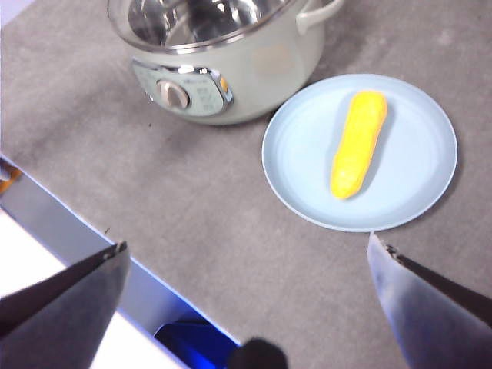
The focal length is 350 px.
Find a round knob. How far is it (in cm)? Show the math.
Pixel: (174, 96)
Opposite edges: (158, 81), (184, 107)
Size in the image = sqrt((184 - 158)^2 + (107 - 81)^2) = 37 px
Real size: about 3.8 cm
Depth = focal length * real size / size in the image = 350 * 3.8 / 37 = 35.9 cm
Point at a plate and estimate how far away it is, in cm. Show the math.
Pixel: (410, 172)
Opposite edges: (262, 153), (457, 153)
Size in the image = 457 - 262 = 195 px
Real size: about 19.8 cm
Depth = focal length * real size / size in the image = 350 * 19.8 / 195 = 35.5 cm
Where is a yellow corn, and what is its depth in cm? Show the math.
Pixel: (366, 115)
Opposite edges: (341, 139), (374, 149)
Size in the image = sqrt((374 - 341)^2 + (149 - 139)^2) = 34 px
Real size: about 3.4 cm
Depth = focal length * real size / size in the image = 350 * 3.4 / 34 = 35.0 cm
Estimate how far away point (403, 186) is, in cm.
35.9
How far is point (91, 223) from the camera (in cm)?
42.8
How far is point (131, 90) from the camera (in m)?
0.526
